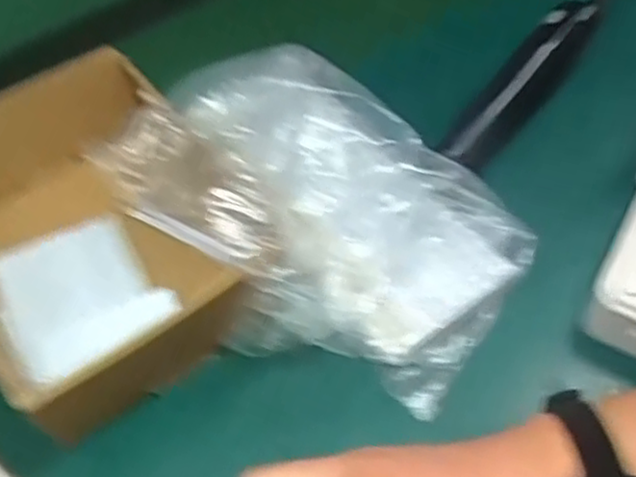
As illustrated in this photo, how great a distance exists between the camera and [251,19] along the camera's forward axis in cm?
81.0

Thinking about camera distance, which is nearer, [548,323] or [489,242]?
[489,242]

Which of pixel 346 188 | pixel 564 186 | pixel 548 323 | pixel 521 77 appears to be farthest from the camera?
pixel 548 323

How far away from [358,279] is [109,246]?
0.181m

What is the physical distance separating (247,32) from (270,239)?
0.442m

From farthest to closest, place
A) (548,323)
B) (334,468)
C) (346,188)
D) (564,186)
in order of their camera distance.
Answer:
1. (548,323)
2. (564,186)
3. (346,188)
4. (334,468)

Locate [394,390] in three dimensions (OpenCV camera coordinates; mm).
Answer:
(46, 92, 447)

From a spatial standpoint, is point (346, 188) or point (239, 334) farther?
point (346, 188)

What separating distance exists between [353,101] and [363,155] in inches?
1.46

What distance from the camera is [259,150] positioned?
48.6 cm

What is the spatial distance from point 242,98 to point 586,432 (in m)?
0.288

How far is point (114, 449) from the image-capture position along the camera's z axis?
0.452 m

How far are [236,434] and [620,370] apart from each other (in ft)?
0.795

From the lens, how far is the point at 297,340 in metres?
0.445

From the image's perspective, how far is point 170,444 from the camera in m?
0.459

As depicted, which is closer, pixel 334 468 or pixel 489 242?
pixel 334 468

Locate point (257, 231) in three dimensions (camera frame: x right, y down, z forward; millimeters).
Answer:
(-35, -4, 434)

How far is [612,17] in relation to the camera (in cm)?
58.4

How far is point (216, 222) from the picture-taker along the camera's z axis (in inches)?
17.33

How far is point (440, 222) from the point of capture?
47.2 cm

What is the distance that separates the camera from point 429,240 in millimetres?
480

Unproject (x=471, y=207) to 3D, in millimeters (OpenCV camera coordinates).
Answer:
(100, -20, 479)

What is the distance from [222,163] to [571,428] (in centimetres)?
24.4
